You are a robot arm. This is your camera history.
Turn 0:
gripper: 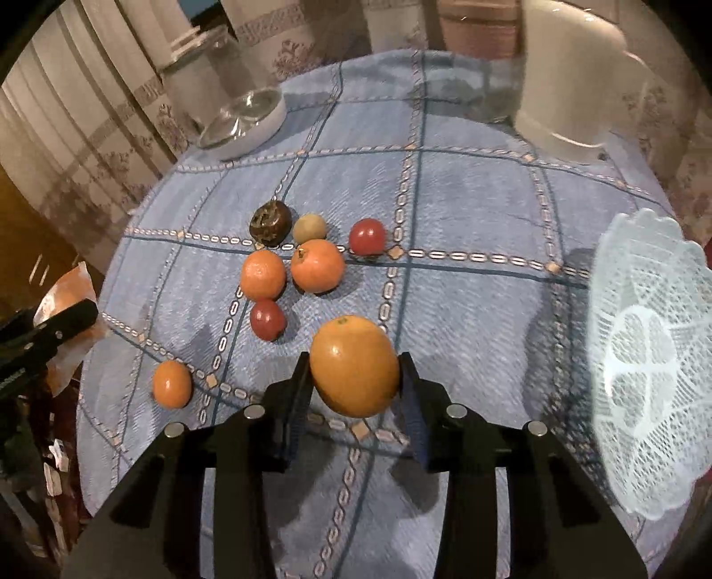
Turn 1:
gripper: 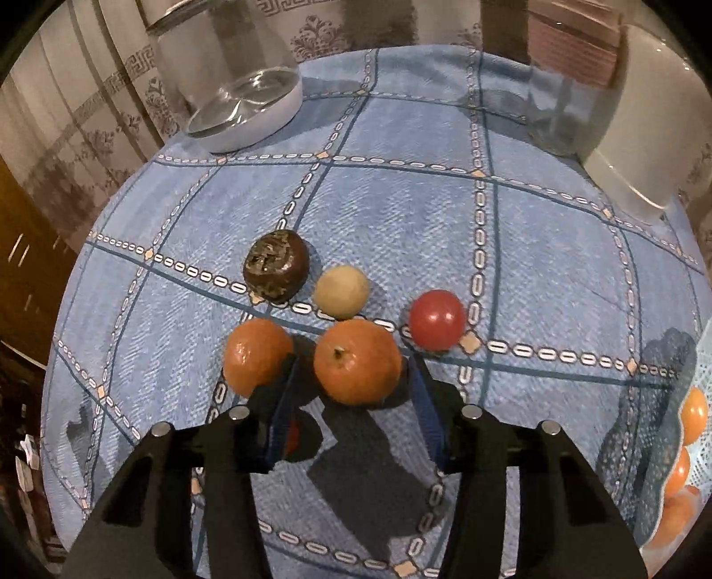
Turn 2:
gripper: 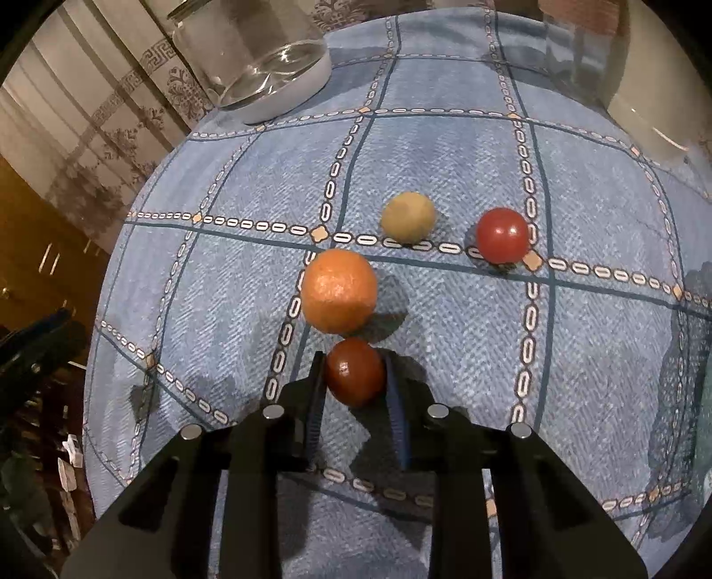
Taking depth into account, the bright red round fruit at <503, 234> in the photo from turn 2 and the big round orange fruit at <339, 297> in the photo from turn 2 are 8 cm apart.
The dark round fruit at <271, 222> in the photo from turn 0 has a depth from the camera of 23 cm.
